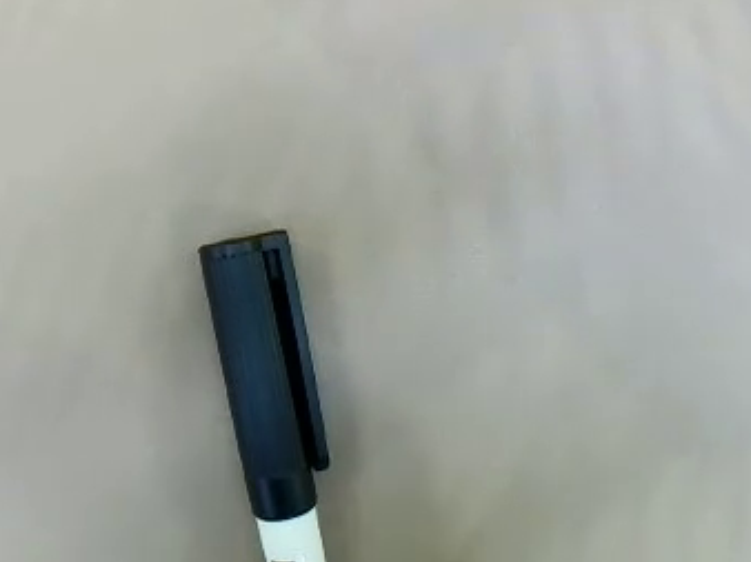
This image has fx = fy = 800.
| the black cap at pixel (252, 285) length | 0.05 m. |
